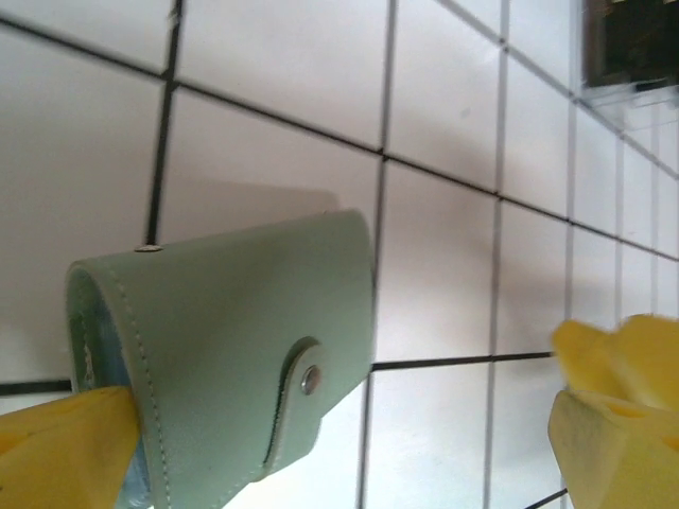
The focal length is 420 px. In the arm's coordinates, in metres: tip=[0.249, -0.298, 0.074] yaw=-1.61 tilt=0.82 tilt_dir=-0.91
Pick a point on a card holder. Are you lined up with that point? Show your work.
Card holder: at (228, 344)
Spot straight below the gripper: (267, 378)
Error right in the image ≈ -0.013 m
Error up in the image ≈ 0.011 m
Image right, in the arm's axes = (cos(yaw), sin(yaw)) = (cos(-1.61), sin(-1.61)) = (-0.039, -0.999)
Image up, in the arm's axes = (-sin(yaw), cos(yaw)) = (0.999, -0.039)
Move = error right × image right + error up × image up = -0.013 × (-0.039, -0.999) + 0.011 × (0.999, -0.039) = (0.011, 0.013) m
Goal = tip + move = (0.249, -0.298) + (0.011, 0.013) = (0.260, -0.285) m
Distance to move = √(0.011² + 0.013²) = 0.017 m
Lined up (within 0.02 m)? 0.017 < 0.02, so yes
